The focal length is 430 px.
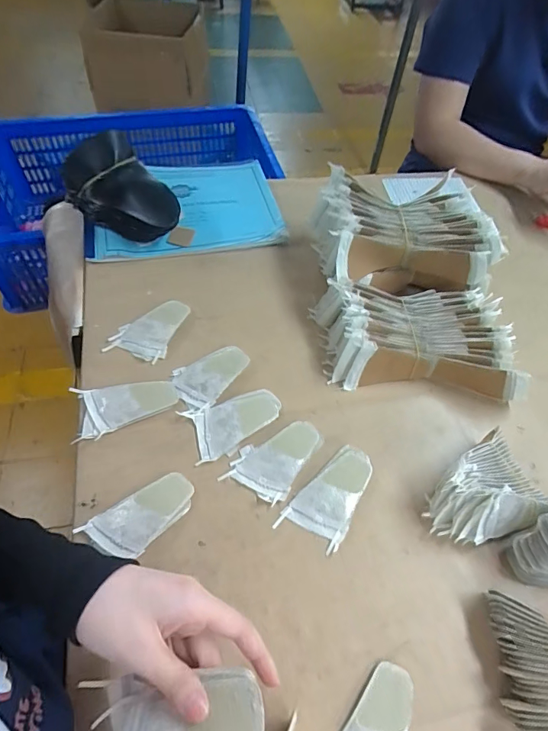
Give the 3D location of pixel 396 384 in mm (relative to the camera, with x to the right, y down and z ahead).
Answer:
(150, 23, 525)

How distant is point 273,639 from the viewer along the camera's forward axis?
362 millimetres

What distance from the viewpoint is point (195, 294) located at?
23.30 inches

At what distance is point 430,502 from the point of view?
426 mm

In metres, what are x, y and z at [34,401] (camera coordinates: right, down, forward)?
(-0.683, 0.104, 1.227)

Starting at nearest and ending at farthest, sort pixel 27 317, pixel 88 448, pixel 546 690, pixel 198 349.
pixel 546 690 → pixel 88 448 → pixel 198 349 → pixel 27 317

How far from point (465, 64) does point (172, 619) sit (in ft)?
3.068

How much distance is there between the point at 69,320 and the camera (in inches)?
22.46

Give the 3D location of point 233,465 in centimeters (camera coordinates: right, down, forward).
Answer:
(-4.3, 10.5, 44.8)

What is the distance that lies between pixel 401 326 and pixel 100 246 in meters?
0.419

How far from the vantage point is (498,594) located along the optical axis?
37.3 cm

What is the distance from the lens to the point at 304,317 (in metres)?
0.578

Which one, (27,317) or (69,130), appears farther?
(27,317)

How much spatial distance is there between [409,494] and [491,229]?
1.125 feet

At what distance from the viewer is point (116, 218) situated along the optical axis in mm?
581

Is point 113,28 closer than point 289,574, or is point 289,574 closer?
point 289,574

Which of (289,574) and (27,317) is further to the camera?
(27,317)

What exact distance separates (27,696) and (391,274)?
0.552 metres

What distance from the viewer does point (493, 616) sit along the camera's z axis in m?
0.370

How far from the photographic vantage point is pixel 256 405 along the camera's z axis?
19.08 inches

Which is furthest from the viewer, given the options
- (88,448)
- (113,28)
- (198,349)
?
(113,28)

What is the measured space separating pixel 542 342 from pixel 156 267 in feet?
1.756

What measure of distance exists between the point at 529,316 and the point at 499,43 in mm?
496
